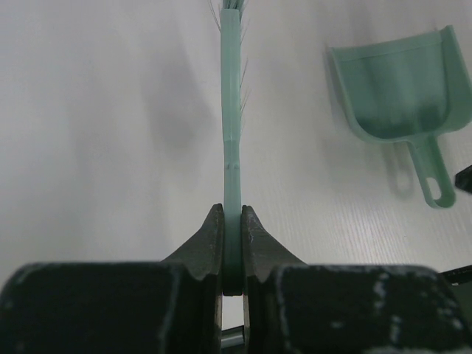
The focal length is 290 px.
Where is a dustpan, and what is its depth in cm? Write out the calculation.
Location: (407, 91)
Edges: (395, 41), (432, 206)
Size in the image = sqrt((432 - 395)**2 + (206 - 41)**2) = 169 px
Real size ~ 19.8 cm
Distance from the camera = focal length * real size / size in the image = 290 * 19.8 / 169 = 34.0 cm
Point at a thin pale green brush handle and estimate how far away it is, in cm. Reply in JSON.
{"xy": [230, 16], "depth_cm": 16.3}
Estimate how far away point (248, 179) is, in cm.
33.7
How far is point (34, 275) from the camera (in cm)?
3.4
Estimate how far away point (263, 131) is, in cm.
33.9
